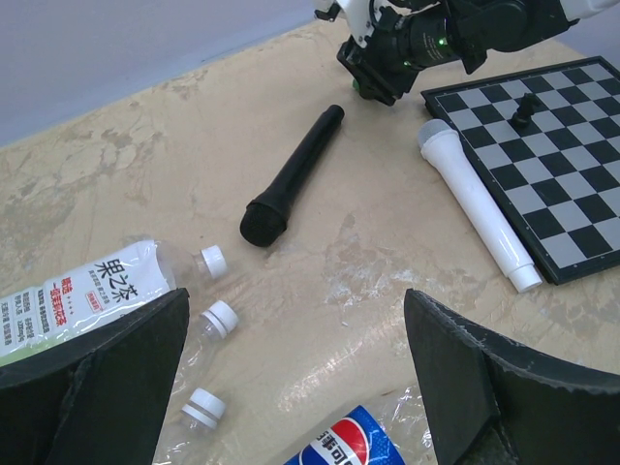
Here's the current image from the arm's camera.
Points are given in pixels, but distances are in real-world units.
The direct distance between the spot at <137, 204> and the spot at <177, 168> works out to 7 cm.
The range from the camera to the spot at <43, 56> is 49 cm.
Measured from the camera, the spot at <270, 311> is 38 cm away.
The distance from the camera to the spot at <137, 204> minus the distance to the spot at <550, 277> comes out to 6 cm.
